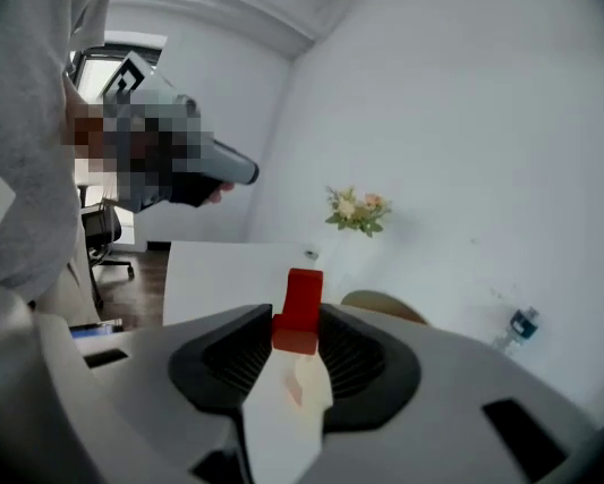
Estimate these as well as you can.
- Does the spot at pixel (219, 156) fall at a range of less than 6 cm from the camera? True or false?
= False
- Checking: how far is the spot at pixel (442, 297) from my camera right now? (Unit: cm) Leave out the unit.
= 39
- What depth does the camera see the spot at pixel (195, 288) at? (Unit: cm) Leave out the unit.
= 36
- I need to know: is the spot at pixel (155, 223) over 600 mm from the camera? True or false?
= True
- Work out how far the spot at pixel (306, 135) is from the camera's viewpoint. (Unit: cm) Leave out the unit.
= 87
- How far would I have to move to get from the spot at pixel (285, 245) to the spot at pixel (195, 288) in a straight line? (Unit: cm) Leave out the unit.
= 40
